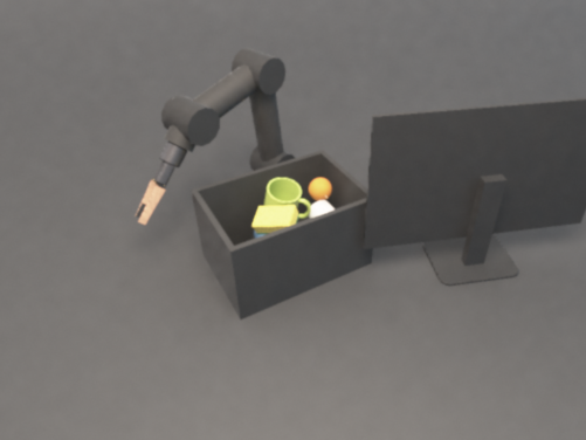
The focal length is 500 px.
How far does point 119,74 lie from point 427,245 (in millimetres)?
1747

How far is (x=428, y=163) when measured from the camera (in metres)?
1.103

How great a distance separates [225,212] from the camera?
1.317m

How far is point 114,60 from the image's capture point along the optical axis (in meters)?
2.527

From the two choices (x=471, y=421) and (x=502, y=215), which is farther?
(x=502, y=215)

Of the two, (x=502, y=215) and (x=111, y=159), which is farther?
(x=111, y=159)

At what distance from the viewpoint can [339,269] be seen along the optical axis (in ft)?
4.196

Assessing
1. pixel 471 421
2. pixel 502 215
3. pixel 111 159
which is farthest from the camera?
pixel 111 159

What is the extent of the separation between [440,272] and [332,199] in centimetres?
35.2

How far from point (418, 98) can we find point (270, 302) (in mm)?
1291

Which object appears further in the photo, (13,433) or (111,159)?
(111,159)

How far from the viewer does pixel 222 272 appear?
121.0cm

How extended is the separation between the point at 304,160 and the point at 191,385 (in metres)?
0.628

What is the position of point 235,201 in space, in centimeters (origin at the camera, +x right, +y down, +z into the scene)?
(-15.0, -4.8, 131.4)

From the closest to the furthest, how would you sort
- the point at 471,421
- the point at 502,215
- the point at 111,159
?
the point at 471,421
the point at 502,215
the point at 111,159

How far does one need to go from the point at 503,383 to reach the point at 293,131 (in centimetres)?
119.4

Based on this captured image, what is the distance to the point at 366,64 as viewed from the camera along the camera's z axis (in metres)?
2.415

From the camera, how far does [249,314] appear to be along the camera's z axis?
1205 mm

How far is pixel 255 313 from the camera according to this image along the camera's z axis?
1.213m

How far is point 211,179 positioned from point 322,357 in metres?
0.786

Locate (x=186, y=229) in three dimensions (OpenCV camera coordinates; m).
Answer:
(-0.309, 0.028, 1.469)

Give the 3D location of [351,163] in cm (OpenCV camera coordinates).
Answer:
(20.5, -19.9, 172.0)

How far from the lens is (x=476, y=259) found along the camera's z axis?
1.286 m
